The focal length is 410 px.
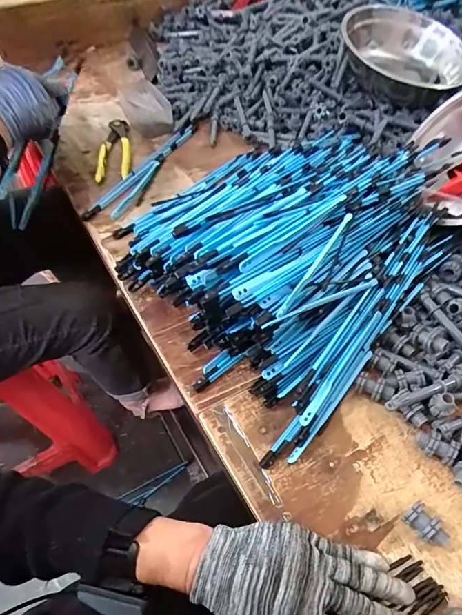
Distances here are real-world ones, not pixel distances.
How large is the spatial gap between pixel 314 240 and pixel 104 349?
0.519m

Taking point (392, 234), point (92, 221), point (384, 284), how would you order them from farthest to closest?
point (92, 221), point (392, 234), point (384, 284)

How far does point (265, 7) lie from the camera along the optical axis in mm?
962

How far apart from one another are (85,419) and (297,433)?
93.2 centimetres

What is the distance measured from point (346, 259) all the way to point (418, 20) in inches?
21.72

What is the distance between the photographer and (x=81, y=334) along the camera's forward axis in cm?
75.9

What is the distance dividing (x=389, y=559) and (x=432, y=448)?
0.350ft

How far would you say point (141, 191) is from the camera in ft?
2.226

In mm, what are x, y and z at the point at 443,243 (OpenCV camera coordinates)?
(260, -74, 490)

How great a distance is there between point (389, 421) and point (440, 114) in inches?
18.01

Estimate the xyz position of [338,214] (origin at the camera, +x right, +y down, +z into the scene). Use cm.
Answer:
(11.5, -9.2, 43.8)

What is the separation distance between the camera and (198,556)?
0.295m

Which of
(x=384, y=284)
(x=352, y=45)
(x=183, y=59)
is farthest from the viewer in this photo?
(x=183, y=59)

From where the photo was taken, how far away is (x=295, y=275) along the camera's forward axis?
40.6 cm

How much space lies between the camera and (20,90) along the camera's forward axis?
58.7cm

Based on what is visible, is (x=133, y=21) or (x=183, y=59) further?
(x=133, y=21)

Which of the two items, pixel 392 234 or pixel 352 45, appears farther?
pixel 352 45

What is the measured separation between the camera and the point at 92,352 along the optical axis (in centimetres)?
80.6

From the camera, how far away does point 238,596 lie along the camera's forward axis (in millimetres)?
268

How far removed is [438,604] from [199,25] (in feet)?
3.798

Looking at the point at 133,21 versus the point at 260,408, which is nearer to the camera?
the point at 260,408

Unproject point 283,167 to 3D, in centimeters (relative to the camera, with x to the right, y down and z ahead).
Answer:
(6.8, -16.8, 54.1)

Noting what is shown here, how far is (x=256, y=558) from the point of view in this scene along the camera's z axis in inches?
10.94
